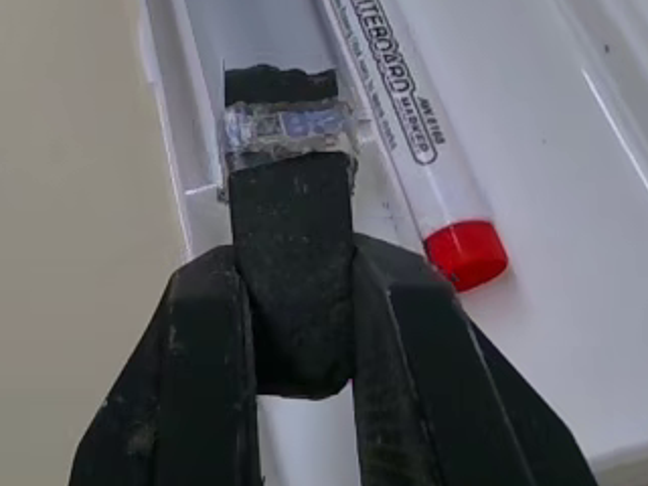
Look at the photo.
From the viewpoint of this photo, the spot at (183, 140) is 0.16 m away.
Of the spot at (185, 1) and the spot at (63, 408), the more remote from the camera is the spot at (185, 1).
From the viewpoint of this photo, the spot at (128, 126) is 0.17 m away.
